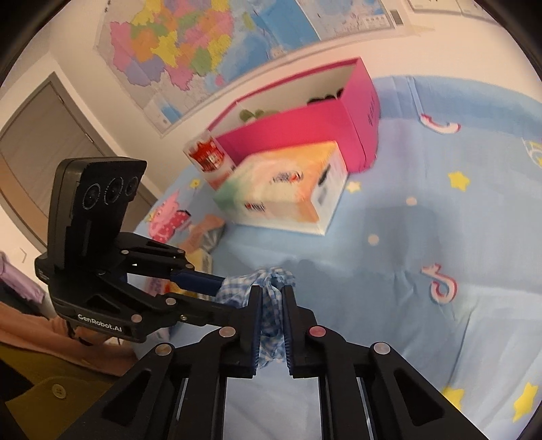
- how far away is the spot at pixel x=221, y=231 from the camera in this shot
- 27.7 cm
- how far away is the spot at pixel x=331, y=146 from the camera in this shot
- 18.5 cm
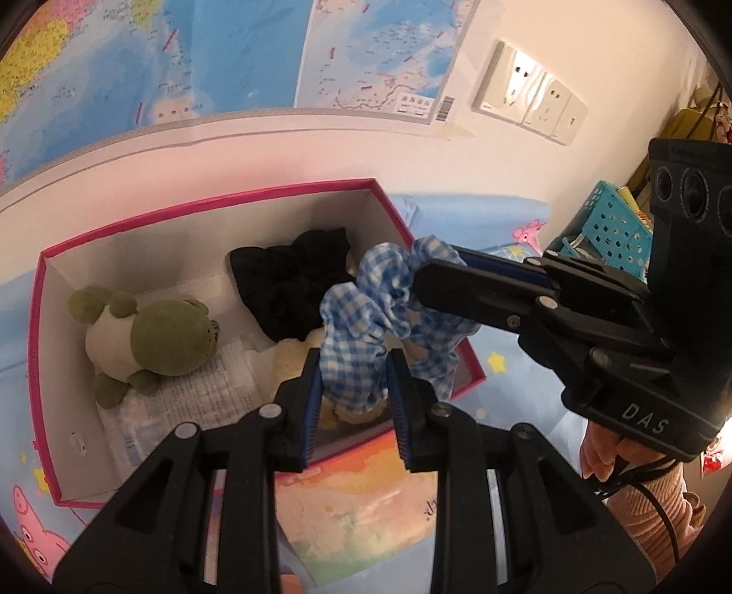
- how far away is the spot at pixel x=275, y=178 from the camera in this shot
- 21.0 cm
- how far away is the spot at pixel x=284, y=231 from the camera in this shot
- 21.9 cm
